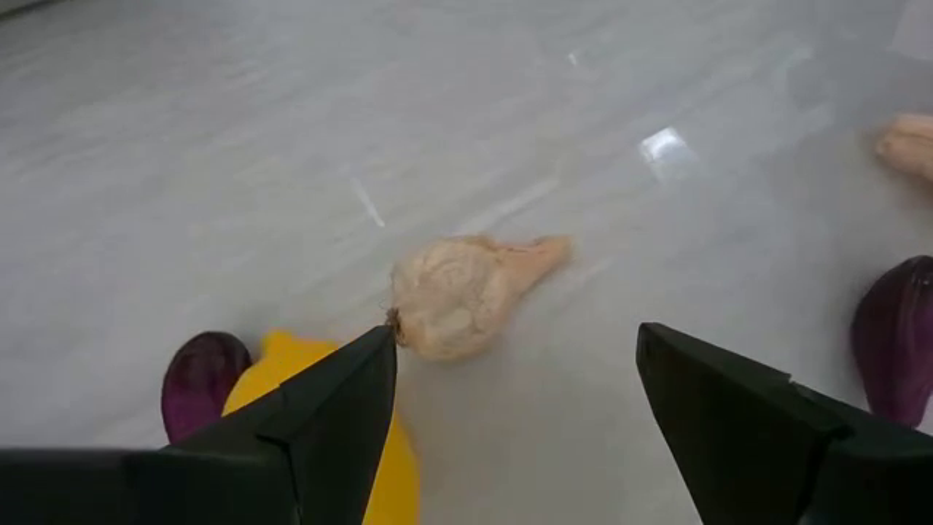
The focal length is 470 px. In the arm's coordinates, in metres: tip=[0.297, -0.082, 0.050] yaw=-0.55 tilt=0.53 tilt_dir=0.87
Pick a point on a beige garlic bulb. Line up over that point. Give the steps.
Beige garlic bulb: at (464, 293)
Where the gripper would land: (484, 350)
Gap right in the picture ≈ -0.009 m
Gap up in the picture ≈ 0.017 m
Picture right, in the arm's axes = (cos(yaw), sin(yaw)) = (cos(-0.55), sin(-0.55)) = (0.853, -0.523)
Picture up, in the arm's axes = (-sin(yaw), cos(yaw)) = (0.523, 0.853)
Move = gap right · picture right + gap up · picture up = -0.009 · (0.853, -0.523) + 0.017 · (0.523, 0.853) = (0.001, 0.019) m
Target = tip + move = (0.297, -0.082) + (0.001, 0.019) = (0.298, -0.063) m
Distance to move = √(0.001² + 0.019²) = 0.019 m
Lined up to begin with (within 0.02 m)? 0.019 < 0.02, so yes
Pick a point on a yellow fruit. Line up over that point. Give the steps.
Yellow fruit: at (391, 479)
Where the gripper would land: (484, 350)
Gap right in the picture ≈ -0.031 m
Gap up in the picture ≈ -0.036 m
Picture right, in the arm's axes = (cos(yaw), sin(yaw)) = (cos(-0.55), sin(-0.55)) = (0.853, -0.523)
Picture up, in the arm's axes = (-sin(yaw), cos(yaw)) = (0.523, 0.853)
Move = gap right · picture right + gap up · picture up = -0.031 · (0.853, -0.523) + (-0.036) · (0.523, 0.853) = (-0.045, -0.014) m
Target = tip + move = (0.297, -0.082) + (-0.045, -0.014) = (0.252, -0.096) m
Distance to move = √((-0.045)² + (-0.014)²) = 0.047 m
Lined up to begin with (within 0.02 m)? 0.047 ≥ 0.02, so no
